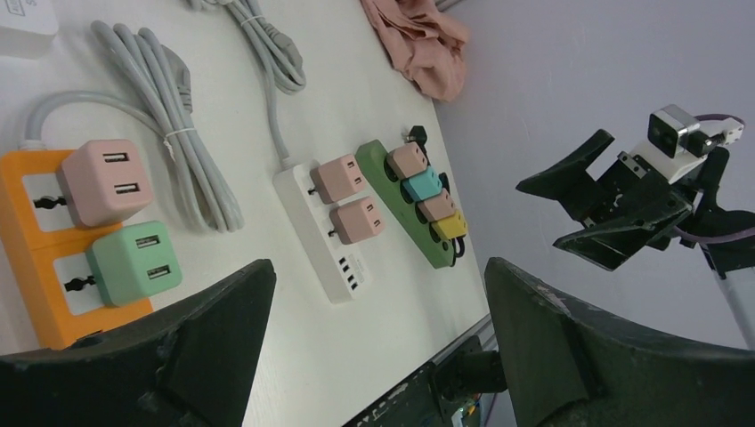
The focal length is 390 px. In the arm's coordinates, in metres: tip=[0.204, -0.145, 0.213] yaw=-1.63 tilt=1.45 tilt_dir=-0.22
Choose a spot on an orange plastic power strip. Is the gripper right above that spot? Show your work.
Orange plastic power strip: at (35, 246)
Going straight down, the gripper lands at: (134, 328)
Gap right in the picture ≈ -0.072 m
Gap up in the picture ≈ 0.028 m
Picture right, in the arm's axes = (cos(yaw), sin(yaw)) = (cos(-1.63), sin(-1.63)) = (-0.059, -0.998)
Picture up, in the arm's axes = (-sin(yaw), cos(yaw)) = (0.998, -0.059)
Move = gap right × picture right + gap up × picture up = -0.072 × (-0.059, -0.998) + 0.028 × (0.998, -0.059) = (0.032, 0.070) m
New position = tip + move = (0.204, -0.145) + (0.032, 0.070) = (0.236, -0.075) m
Length of the move = √(0.032² + 0.070²) = 0.077 m
Lined up (within 0.02 m)? 0.077 ≥ 0.02, so no
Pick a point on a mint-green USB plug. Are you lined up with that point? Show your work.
Mint-green USB plug: at (132, 260)
Going straight down, the gripper lands at: (134, 328)
Gap right in the picture ≈ -0.039 m
Gap up in the picture ≈ 0.020 m
Picture right, in the arm's axes = (cos(yaw), sin(yaw)) = (cos(-1.63), sin(-1.63)) = (-0.059, -0.998)
Picture up, in the arm's axes = (-sin(yaw), cos(yaw)) = (0.998, -0.059)
Move = gap right × picture right + gap up × picture up = -0.039 × (-0.059, -0.998) + 0.020 × (0.998, -0.059) = (0.022, 0.038) m
New position = tip + move = (0.204, -0.145) + (0.022, 0.038) = (0.226, -0.107) m
Length of the move = √(0.022² + 0.038²) = 0.044 m
Lined up (within 0.02 m)? 0.044 ≥ 0.02, so no
